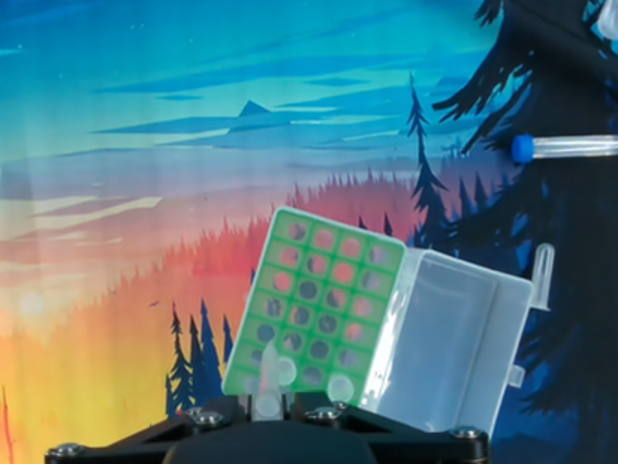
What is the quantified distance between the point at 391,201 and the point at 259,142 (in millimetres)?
119

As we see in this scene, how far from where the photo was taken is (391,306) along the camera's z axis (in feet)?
1.388

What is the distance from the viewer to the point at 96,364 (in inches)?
21.89

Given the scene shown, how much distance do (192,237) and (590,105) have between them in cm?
34.1

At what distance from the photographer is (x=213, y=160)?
56.0cm

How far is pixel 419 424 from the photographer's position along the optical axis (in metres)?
0.516

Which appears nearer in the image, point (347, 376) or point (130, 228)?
point (347, 376)

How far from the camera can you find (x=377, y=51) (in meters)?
0.562

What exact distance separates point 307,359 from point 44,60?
0.345 meters

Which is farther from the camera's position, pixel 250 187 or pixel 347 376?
pixel 250 187

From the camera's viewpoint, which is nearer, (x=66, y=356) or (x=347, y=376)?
(x=347, y=376)

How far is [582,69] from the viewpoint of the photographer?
1.820 feet

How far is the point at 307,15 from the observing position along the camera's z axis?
1.845ft

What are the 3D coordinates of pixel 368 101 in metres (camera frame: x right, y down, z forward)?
(0.049, -0.108, 0.561)

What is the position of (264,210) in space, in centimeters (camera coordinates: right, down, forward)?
(-3.7, -1.8, 56.0)

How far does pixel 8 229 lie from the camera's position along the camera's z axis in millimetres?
557

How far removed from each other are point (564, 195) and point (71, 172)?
0.407 metres

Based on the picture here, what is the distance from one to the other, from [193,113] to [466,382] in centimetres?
30.3

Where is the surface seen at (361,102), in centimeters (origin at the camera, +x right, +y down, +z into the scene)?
(4.3, -10.7, 56.1)

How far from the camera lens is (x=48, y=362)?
55.6 centimetres

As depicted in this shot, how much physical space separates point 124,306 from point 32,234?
99 mm
